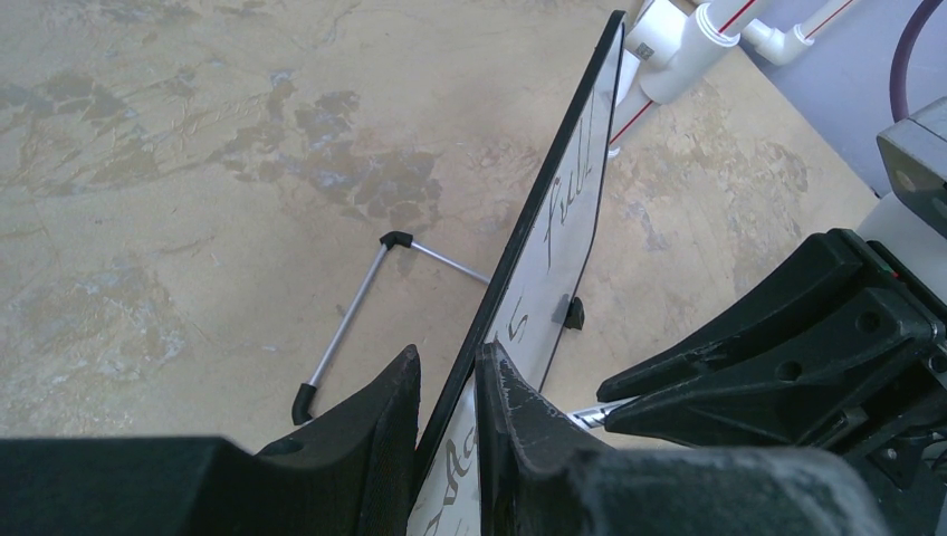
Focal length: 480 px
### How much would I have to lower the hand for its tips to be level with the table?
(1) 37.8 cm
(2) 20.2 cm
2

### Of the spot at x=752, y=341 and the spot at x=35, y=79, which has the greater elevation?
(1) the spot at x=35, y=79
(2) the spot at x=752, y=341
2

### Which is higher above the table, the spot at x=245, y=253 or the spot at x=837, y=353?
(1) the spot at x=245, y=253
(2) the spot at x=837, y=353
2

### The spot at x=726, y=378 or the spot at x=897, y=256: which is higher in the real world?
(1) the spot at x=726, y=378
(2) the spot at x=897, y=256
2

